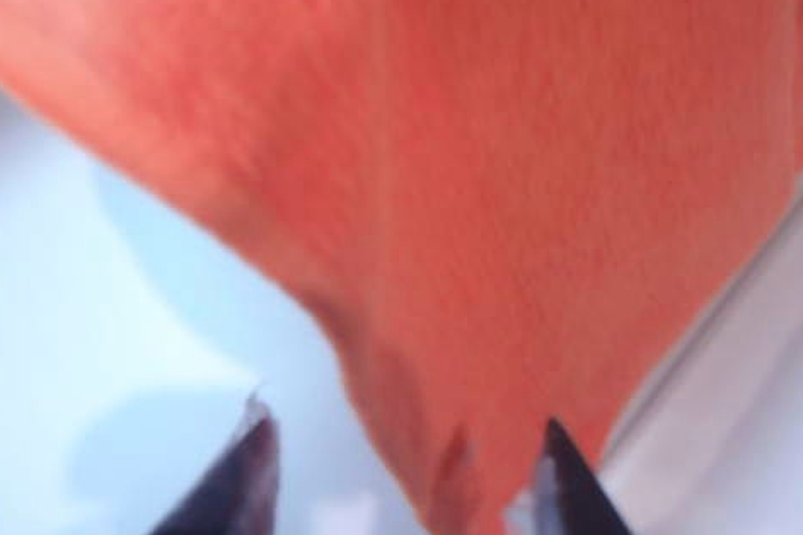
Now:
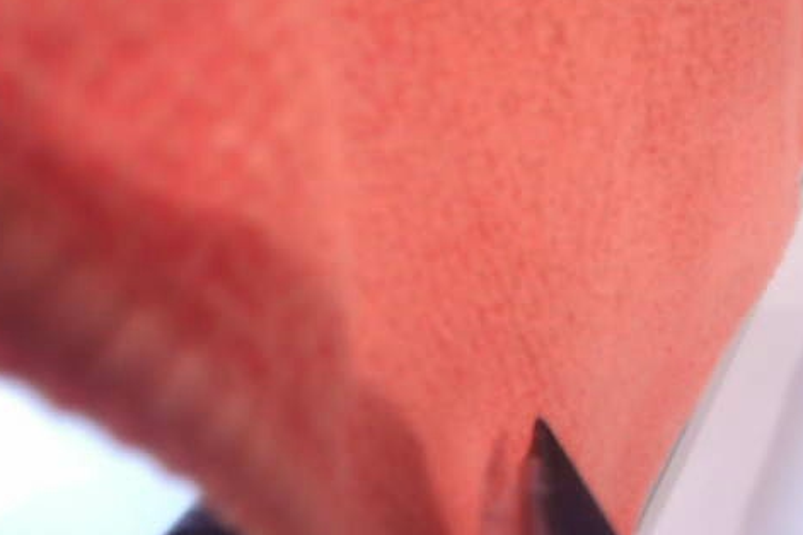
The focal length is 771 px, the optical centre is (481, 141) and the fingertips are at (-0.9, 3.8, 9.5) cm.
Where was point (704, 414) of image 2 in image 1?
[696, 355]
